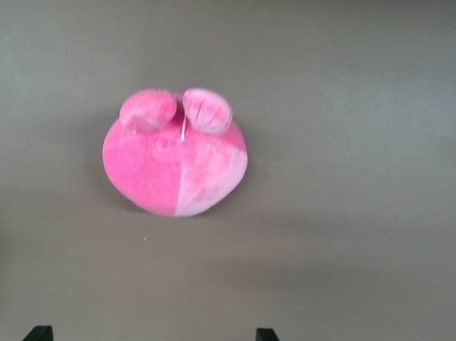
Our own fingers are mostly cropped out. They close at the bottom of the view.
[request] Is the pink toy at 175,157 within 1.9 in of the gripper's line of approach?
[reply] No
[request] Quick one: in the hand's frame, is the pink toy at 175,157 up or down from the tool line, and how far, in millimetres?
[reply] For the arm to point straight at the pink toy at 175,157, its up/down shift in the gripper's frame is 94 mm up.
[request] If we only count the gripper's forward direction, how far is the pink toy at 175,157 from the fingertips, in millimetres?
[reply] Projected onto the approach axis, the distance from the fingertips to the pink toy at 175,157 comes to 227 mm.
